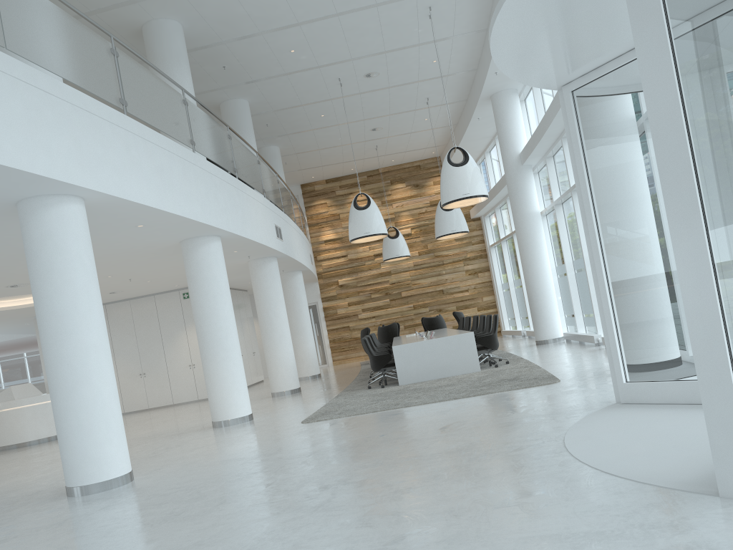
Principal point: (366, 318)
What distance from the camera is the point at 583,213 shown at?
6.21 metres

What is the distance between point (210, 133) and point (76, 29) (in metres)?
3.53

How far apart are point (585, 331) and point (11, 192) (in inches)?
464

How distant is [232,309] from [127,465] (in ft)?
13.6

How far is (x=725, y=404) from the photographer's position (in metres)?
3.14

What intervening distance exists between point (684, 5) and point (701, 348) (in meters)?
1.67

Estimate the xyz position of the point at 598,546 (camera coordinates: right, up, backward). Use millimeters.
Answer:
(1058, -1037, -2892)

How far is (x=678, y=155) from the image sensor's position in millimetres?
3160

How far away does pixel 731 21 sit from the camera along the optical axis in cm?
293

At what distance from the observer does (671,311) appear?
559 cm

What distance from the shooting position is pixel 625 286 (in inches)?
233

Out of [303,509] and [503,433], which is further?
[503,433]

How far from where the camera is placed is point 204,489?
570cm

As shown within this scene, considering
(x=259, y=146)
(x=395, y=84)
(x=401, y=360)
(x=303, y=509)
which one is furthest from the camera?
(x=259, y=146)

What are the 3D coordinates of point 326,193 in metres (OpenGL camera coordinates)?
(-1.44, 4.55, -23.06)

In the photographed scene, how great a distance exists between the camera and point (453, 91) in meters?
16.2

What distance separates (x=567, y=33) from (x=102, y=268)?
30.7 ft

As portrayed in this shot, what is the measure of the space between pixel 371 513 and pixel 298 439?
3.64 m

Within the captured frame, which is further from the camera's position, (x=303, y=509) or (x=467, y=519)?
(x=303, y=509)

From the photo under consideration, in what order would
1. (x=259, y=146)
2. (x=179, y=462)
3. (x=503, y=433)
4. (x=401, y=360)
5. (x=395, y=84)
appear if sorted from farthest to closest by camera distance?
1. (x=259, y=146)
2. (x=395, y=84)
3. (x=401, y=360)
4. (x=179, y=462)
5. (x=503, y=433)

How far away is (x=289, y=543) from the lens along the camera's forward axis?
3.75 meters

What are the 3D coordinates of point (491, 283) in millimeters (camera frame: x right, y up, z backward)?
(4434, 1244, -22534)

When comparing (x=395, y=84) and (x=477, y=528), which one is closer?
(x=477, y=528)
